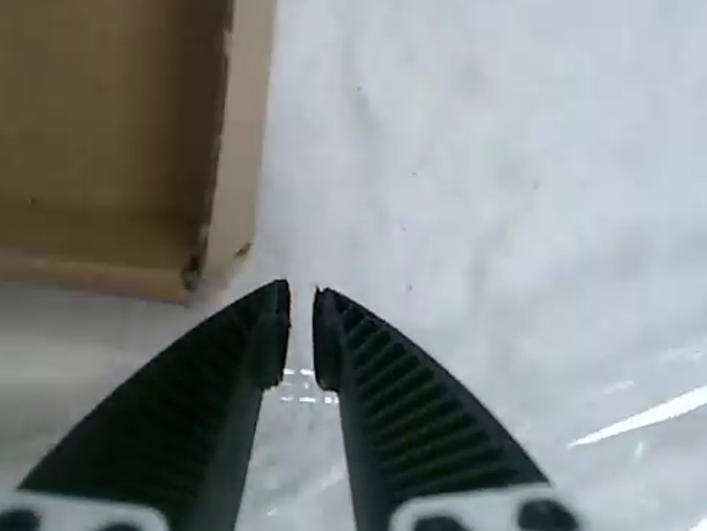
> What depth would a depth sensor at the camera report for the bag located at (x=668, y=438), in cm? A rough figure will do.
16 centimeters.
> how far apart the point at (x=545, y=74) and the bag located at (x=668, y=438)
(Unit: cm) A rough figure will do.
Around 9 centimeters, point to point.
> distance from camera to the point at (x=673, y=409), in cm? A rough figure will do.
Looks like 16 centimeters.
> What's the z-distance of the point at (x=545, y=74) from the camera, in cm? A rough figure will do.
Estimated at 15 centimeters.
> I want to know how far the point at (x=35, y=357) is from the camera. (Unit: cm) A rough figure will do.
It's 16 centimeters away.
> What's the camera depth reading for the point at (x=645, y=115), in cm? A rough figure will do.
15 centimeters from the camera.
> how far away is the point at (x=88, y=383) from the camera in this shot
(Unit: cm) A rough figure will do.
About 16 centimeters from the camera.
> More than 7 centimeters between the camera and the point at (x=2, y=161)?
yes
